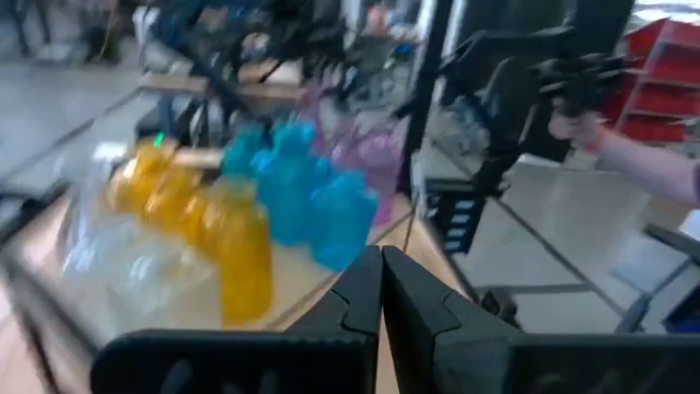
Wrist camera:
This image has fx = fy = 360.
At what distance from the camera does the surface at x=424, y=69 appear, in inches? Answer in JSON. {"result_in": 30.5}
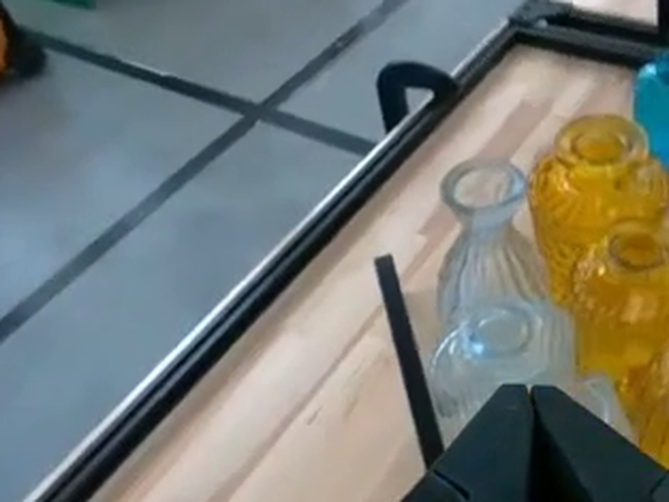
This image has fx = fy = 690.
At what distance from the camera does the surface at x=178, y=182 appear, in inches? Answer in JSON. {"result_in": 89.0}
